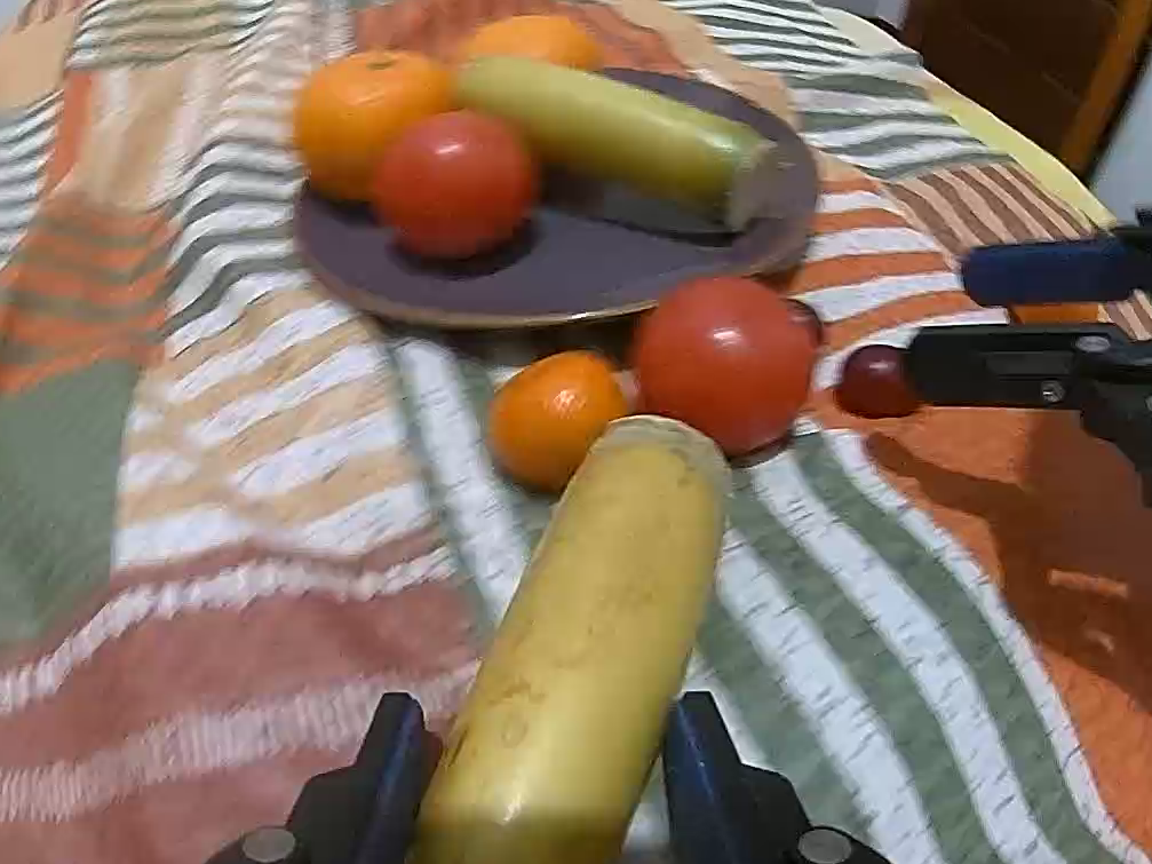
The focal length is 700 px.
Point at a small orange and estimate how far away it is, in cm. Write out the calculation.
Location: (558, 403)
Edges: (504, 469), (602, 357)
Size in the image = √((602 − 504)² + (469 − 357)²) = 149 px
Real size ≈ 3.6 cm
Distance from the camera = focal length × real size / size in the image = 700 × 3.6 / 149 = 16.9 cm
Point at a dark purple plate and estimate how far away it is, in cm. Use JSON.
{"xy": [596, 253], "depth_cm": 22.0}
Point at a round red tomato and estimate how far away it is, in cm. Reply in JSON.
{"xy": [457, 185], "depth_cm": 18.6}
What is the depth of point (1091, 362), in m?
0.10
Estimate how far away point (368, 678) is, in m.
0.14
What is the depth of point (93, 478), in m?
0.17
